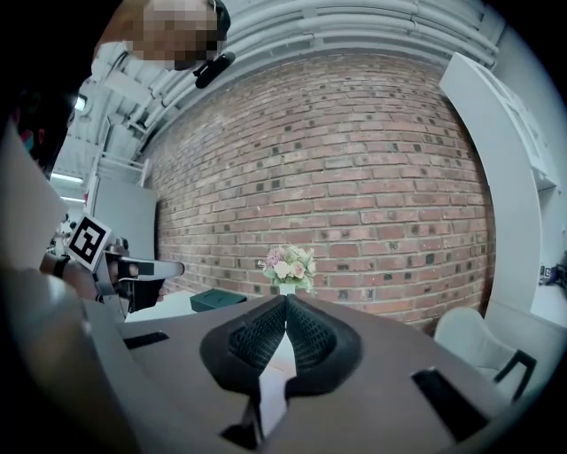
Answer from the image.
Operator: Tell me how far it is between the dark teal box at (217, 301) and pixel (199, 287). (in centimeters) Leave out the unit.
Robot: 30.1
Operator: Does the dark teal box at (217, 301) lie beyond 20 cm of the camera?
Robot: yes
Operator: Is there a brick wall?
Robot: Yes, there is.
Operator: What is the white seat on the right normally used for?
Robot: It is normally used for sitting on.
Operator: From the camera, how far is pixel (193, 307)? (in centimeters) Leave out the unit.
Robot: 51.6
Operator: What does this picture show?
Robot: A wide-angle view from a gripper with dark jaws over a table, with flowers and a dark green box near a brick wall, a white chair to the right, and a person and another device with a black-and-white marker on the left.
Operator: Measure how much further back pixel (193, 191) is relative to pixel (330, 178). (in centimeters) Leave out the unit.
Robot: 26.5
